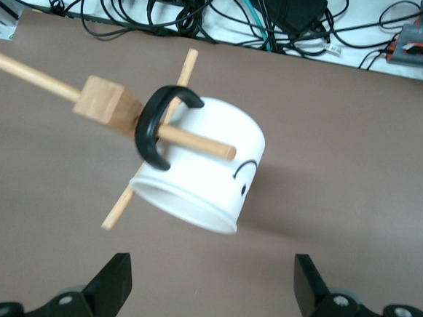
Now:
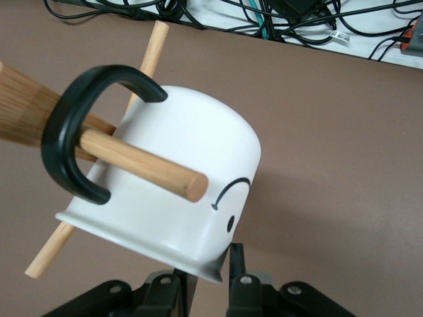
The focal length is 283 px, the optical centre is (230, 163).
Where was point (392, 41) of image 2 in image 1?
[379, 53]
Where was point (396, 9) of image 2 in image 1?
[382, 25]
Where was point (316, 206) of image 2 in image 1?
[312, 194]
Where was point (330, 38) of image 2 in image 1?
[325, 50]
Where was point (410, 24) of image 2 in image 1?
[394, 38]
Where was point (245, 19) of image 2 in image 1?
[252, 35]
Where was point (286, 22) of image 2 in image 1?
[287, 37]
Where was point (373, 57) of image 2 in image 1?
[362, 67]
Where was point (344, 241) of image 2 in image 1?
[336, 224]
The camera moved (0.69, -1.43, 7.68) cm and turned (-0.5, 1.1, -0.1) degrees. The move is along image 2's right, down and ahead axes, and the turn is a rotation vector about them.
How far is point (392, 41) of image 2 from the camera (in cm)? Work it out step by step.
In image 1: (379, 53)
Lens distortion: small
Corrected for the turn = (379, 53) rotated by (0.5, -1.1, 0.1) degrees = (373, 52)
Disparity in x = 373 - 392 = -19 px
Pixels from centre = 373 - 230 = 143 px
Depth = (focal length · move right - pixels from centre · move ahead) / disparity = (283 · 0.69 - 143 · 7.68) / (-19) = (195.27 - 1098.24) / (-19) = -902.97 / (-19) = 47.5 cm
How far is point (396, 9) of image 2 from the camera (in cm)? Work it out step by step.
In image 1: (382, 25)
Lens distortion: small
Corrected for the turn = (382, 25) rotated by (0.5, -1.1, 0.1) degrees = (376, 24)
Disparity in x = 376 - 396 = -20 px
Pixels from centre = 376 - 230 = 146 px
Depth = (focal length · move right - pixels from centre · move ahead) / disparity = (283 · 0.69 - 146 · 7.68) / (-20) = (195.27 - 1121.28) / (-20) = -926.01 / (-20) = 46.3 cm
